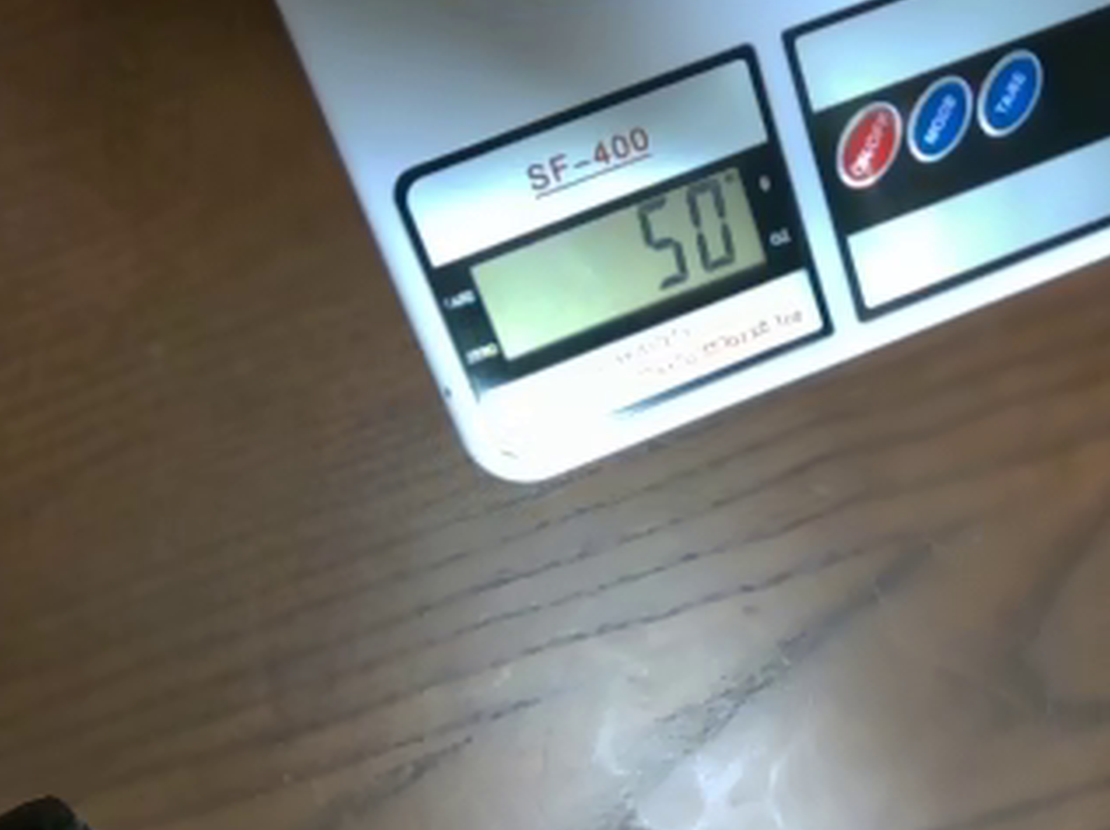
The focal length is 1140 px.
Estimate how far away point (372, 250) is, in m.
0.22
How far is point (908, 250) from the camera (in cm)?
21.7
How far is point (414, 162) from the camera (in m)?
0.19
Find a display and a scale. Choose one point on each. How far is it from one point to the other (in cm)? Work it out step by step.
Display: at (674, 243), depth: about 20.8 cm
Scale: at (723, 159), depth: about 20.4 cm
Gap across the image: about 1.7 cm
Depth gap = 20.8 - 20.4 = 0.4 cm
Straight-line distance = sqrt(gap across the image^2 + depth gap^2) = sqrt(1.7^2 + 0.4^2) = 1.7 cm
